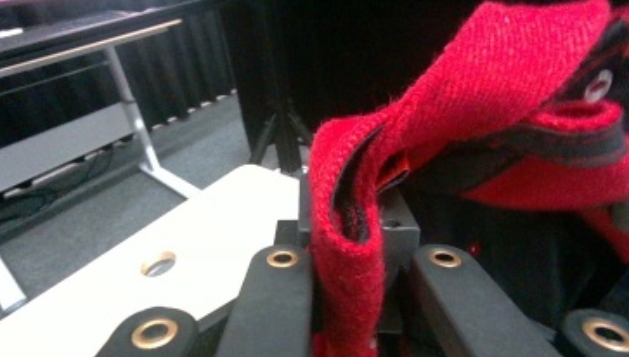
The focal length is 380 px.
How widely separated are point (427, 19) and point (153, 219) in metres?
1.295

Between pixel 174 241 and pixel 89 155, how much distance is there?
187.6 cm

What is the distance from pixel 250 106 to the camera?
5.348 ft

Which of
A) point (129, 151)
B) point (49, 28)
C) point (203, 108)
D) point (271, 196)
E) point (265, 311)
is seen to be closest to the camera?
point (265, 311)

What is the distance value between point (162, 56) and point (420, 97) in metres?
2.445

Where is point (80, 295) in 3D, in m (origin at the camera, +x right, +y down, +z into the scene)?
(-0.296, 0.148, 0.462)

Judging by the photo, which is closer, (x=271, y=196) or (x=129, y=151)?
(x=271, y=196)

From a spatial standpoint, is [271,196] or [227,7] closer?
[271,196]

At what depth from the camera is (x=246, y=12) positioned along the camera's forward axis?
4.668ft

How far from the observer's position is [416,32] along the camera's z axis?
1.147 metres

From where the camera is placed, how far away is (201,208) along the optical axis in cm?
59.6

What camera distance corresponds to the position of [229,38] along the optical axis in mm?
1457

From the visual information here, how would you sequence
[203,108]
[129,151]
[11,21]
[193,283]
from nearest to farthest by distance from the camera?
[193,283] < [11,21] < [129,151] < [203,108]

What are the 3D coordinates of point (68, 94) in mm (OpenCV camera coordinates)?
(-1228, -419, 1849)

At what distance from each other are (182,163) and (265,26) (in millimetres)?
908

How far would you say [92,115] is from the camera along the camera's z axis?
160.4cm

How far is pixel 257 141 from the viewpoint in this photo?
1.706 metres

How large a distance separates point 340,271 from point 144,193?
1.880m

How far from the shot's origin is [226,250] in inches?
20.04

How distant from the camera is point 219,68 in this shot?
8.447 ft

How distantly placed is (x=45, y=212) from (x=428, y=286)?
2079 mm

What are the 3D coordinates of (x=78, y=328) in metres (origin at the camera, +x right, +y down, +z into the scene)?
(-0.272, 0.173, 0.421)

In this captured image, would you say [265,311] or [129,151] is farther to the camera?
[129,151]
